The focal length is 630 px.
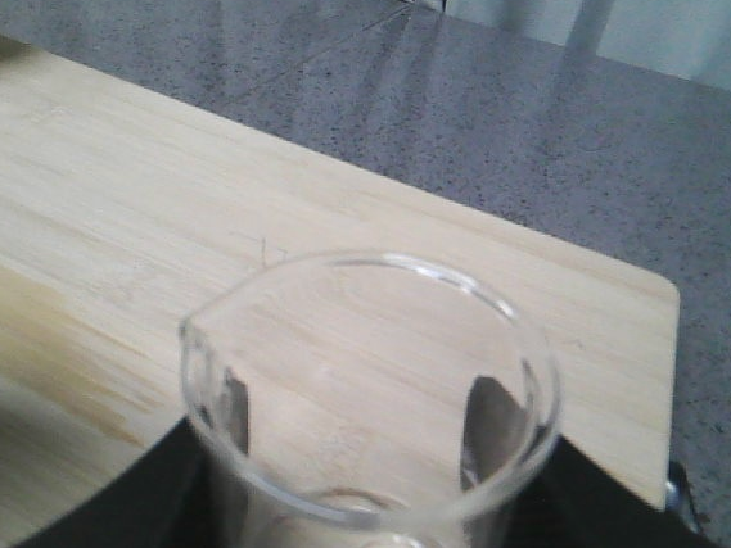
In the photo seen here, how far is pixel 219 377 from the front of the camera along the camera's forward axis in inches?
4.36

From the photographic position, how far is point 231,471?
0.09 metres

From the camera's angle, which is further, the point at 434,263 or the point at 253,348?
the point at 434,263

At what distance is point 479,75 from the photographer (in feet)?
1.38

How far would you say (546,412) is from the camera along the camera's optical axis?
5.55 inches

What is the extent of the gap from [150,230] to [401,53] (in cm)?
28.6

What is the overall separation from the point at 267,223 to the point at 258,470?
13.7cm

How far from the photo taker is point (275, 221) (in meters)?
0.21

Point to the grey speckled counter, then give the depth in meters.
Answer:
(527,128), 0.358 meters

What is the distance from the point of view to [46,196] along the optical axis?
204 mm

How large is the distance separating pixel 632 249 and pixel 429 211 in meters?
0.10

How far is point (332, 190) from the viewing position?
9.23 inches

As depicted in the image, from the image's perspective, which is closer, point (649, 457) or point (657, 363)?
point (649, 457)

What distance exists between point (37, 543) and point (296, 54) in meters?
0.37

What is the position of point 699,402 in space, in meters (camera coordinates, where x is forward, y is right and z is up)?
(0.200, 0.104, -0.040)

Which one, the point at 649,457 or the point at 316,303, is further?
the point at 649,457

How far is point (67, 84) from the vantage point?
0.884 ft

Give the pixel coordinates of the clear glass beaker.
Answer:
(366, 385)

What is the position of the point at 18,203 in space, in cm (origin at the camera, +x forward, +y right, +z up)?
(19.9, -10.9, 2.2)
